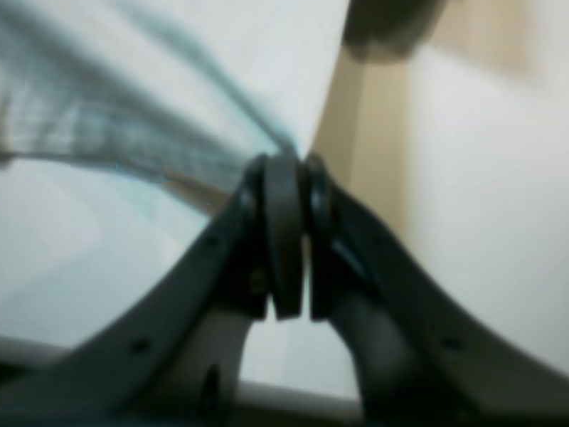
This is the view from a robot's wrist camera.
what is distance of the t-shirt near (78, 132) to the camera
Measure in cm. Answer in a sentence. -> From the lens, the t-shirt near (78, 132) is about 15.7 cm away.
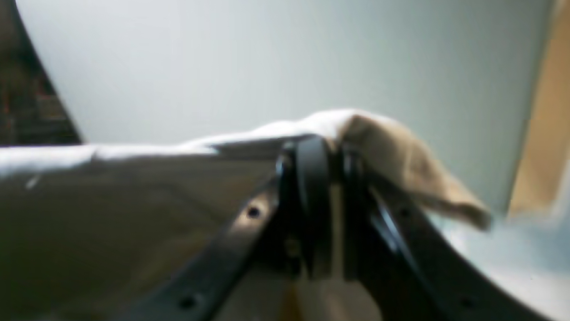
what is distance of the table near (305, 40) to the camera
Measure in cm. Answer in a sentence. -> From the lens, the table near (305, 40) is about 47.3 cm away.
